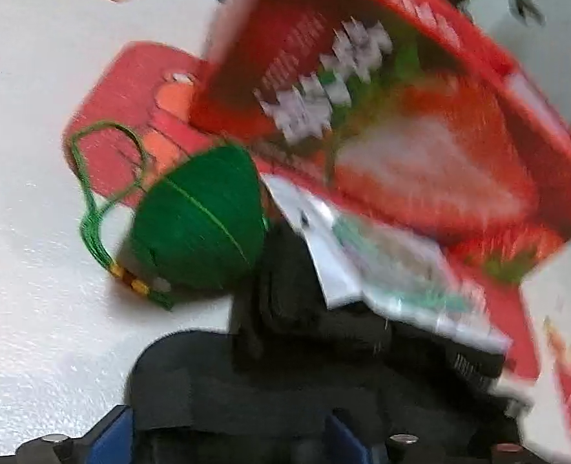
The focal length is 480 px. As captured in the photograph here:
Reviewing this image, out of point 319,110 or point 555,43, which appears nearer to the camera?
point 319,110

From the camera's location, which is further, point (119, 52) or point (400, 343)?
point (119, 52)

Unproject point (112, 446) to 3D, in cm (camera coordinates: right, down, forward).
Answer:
(-4.4, 5.4, 10.9)

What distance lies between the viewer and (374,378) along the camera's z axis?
21.8 cm

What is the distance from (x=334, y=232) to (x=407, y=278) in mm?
50

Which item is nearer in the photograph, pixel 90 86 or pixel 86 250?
pixel 86 250

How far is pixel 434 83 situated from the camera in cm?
26.4

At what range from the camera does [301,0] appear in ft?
0.762

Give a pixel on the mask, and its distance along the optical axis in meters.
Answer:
[239,403], 0.175 meters

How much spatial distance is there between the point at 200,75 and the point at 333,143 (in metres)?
0.104

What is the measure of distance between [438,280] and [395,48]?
0.458 feet

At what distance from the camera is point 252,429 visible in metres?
0.169

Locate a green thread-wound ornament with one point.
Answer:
[201,229]

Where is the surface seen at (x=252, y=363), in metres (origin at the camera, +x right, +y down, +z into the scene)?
(-0.013, 0.053, 0.189)

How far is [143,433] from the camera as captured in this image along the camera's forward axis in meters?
0.151

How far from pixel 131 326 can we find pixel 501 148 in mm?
251

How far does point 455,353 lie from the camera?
0.245 m

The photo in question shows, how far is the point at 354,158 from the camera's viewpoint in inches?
12.00

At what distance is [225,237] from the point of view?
0.581 ft
